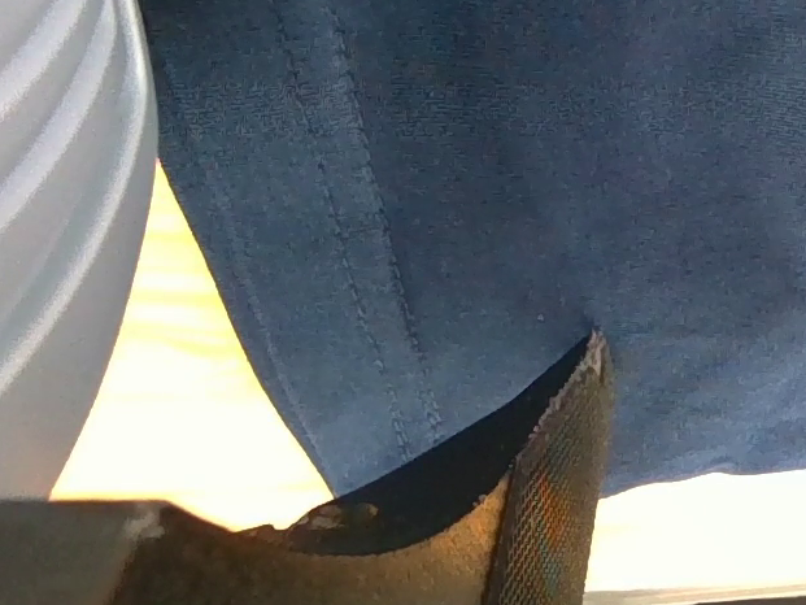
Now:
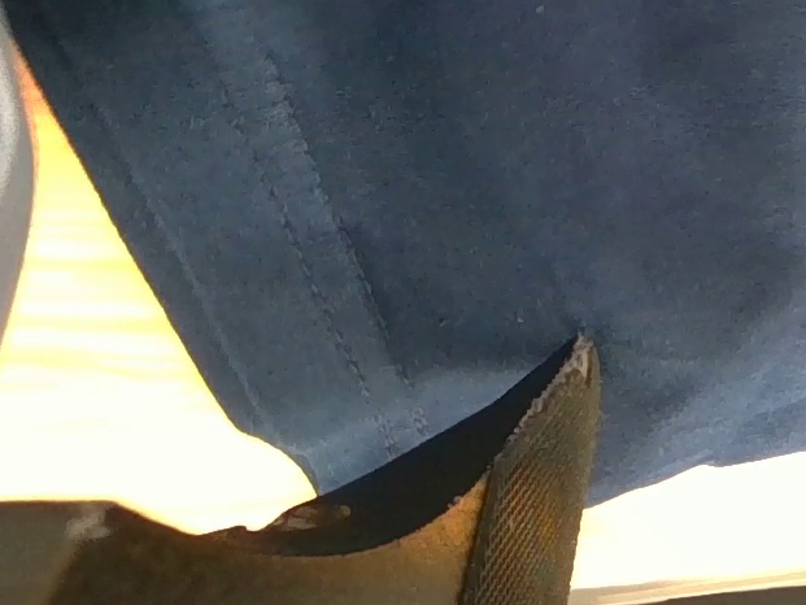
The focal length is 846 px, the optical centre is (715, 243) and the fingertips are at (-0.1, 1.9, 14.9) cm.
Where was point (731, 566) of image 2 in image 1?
[753, 574]
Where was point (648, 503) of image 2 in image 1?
[668, 506]
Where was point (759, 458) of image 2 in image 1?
[782, 469]
